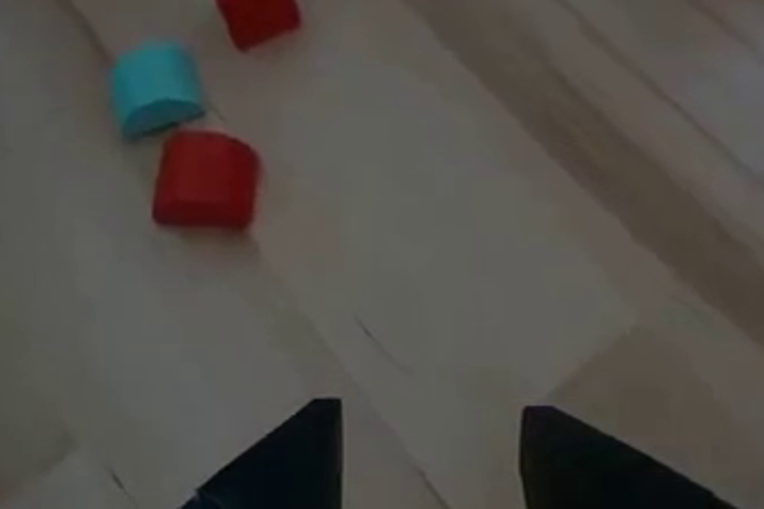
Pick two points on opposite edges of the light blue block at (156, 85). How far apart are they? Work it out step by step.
Real size ≈ 3.6 cm
Opposite edges: (114, 101), (198, 71)
Size in the image = sqrt((198 - 114)^2 + (101 - 71)^2) = 89 px
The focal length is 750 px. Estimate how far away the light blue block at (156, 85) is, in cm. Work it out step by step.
Distance = focal length * real size / size in the image = 750 * 3.6 / 89 = 30.3 cm
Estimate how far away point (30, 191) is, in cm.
30.5
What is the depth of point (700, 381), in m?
0.253
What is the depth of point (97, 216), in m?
0.297
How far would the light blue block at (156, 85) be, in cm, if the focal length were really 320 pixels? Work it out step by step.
Distance = focal length * real size / size in the image = 320 * 3.6 / 89 = 12.9 cm
